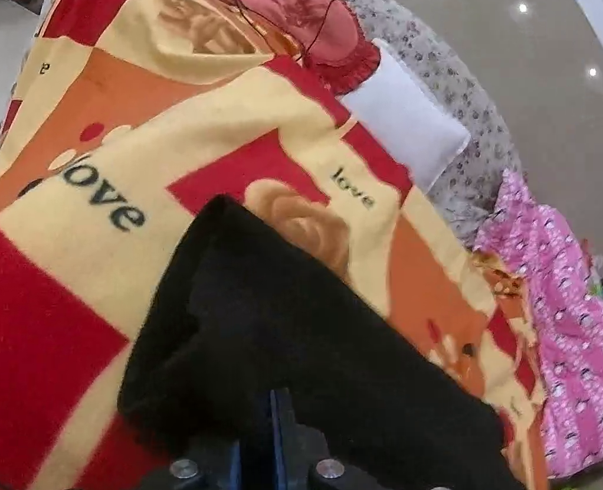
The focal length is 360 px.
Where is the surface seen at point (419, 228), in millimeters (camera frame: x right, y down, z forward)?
(148, -24, 439)

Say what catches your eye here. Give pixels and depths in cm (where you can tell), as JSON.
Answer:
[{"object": "black pants", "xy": [302, 330]}, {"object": "red cushion", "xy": [302, 5], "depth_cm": 79.7}, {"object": "pink penguin quilt", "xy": [574, 342]}, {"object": "white pillow", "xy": [403, 111], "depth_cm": 89.9}]

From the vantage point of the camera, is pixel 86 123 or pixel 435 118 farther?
pixel 435 118

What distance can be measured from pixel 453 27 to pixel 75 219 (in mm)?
1413

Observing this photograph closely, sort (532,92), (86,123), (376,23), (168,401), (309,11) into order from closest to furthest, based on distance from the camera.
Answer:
1. (168,401)
2. (86,123)
3. (309,11)
4. (376,23)
5. (532,92)

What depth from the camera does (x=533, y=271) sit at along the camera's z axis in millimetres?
1248

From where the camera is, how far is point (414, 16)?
3.150ft

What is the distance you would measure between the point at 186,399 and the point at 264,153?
0.222 metres

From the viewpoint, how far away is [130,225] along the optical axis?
0.472ft

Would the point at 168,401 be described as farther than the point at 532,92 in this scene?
No

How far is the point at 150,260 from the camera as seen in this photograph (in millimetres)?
141

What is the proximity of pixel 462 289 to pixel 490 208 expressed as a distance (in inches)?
33.30

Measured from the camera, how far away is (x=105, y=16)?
1.241 ft

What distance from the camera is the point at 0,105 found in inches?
26.69

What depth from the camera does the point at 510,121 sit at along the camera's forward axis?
1235 mm

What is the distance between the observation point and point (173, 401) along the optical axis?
0.312 feet

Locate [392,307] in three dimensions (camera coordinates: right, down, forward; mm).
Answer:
(78, 51, 300)

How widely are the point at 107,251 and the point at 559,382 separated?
1.265 meters
